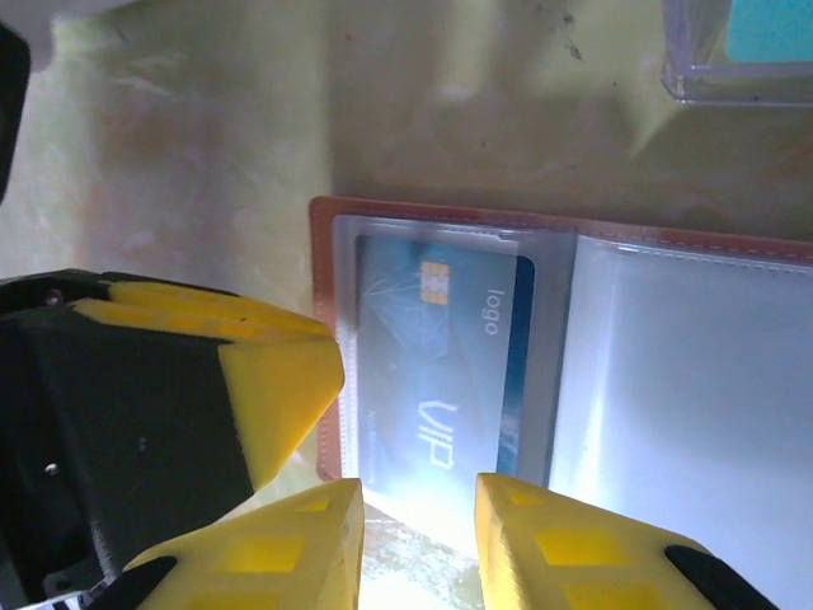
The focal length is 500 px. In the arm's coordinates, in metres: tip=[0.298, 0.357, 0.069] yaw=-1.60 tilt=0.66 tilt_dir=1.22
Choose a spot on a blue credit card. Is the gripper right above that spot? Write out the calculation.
Blue credit card: at (440, 369)
Where the gripper would land: (511, 419)
Error right in the picture ≈ -0.021 m
Error up in the picture ≈ 0.008 m
Picture right, in the arm's axes = (cos(yaw), sin(yaw)) = (cos(-1.60), sin(-1.60)) = (-0.029, -1.000)
Picture up, in the arm's axes = (-sin(yaw), cos(yaw)) = (1.000, -0.029)
Move = error right · picture right + error up · picture up = -0.021 · (-0.029, -1.000) + 0.008 · (1.000, -0.029) = (0.009, 0.021) m
Goal = tip + move = (0.298, 0.357) + (0.009, 0.021) = (0.307, 0.378) m
Distance to move = √(0.009² + 0.021²) = 0.023 m
Lined up (within 0.02 m)? 0.023 ≥ 0.02, so no
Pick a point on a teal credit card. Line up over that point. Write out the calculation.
Teal credit card: at (767, 27)
Where the gripper would land: (511, 419)
Error right in the picture ≈ 0.044 m
Error up in the picture ≈ 0.081 m
Picture right, in the arm's axes = (cos(yaw), sin(yaw)) = (cos(-1.60), sin(-1.60)) = (-0.029, -1.000)
Picture up, in the arm's axes = (-sin(yaw), cos(yaw)) = (1.000, -0.029)
Move = error right · picture right + error up · picture up = 0.044 · (-0.029, -1.000) + 0.081 · (1.000, -0.029) = (0.080, -0.046) m
Goal = tip + move = (0.298, 0.357) + (0.080, -0.046) = (0.378, 0.311) m
Distance to move = √(0.080² + (-0.046)²) = 0.092 m
Lined up already (within 0.02 m)? 0.092 ≥ 0.02, so no
